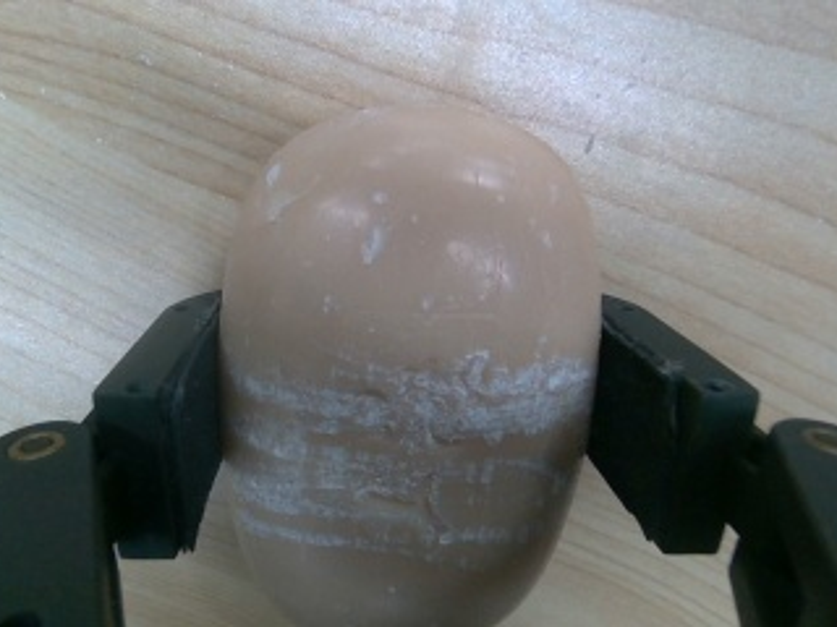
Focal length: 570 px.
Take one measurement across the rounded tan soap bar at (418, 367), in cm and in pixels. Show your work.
Real span: about 5.0 cm
Opposite edges: (221, 367), (595, 367)
Apparent span = 595 - 221 = 374 px
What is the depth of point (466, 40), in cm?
8.5
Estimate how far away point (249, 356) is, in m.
0.074
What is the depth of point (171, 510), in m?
0.067
